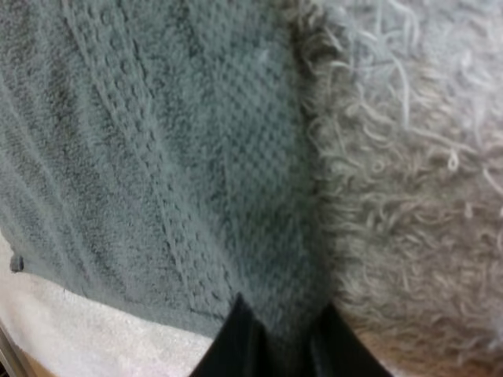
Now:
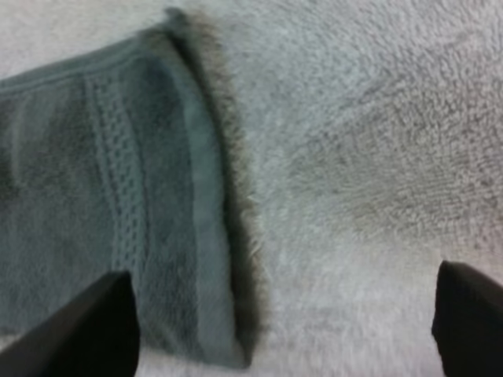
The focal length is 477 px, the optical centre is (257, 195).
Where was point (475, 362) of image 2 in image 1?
on the gripper
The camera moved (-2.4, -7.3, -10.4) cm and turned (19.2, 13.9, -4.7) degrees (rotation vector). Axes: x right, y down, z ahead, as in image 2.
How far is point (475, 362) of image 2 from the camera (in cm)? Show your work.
Same point in image 1: it moves with the camera, so can't triangulate
Depth by eye ~ 9.4 cm
